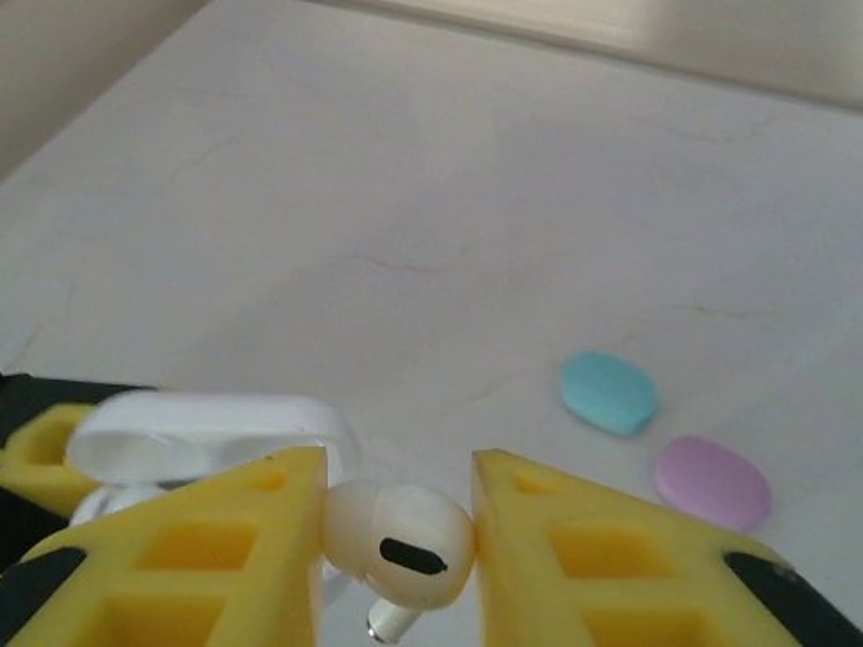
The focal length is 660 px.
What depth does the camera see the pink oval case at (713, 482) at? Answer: Estimated at 35.7 cm.
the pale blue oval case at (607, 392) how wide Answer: 6.0 cm wide.
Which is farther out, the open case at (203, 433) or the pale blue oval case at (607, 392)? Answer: Looks like the pale blue oval case.
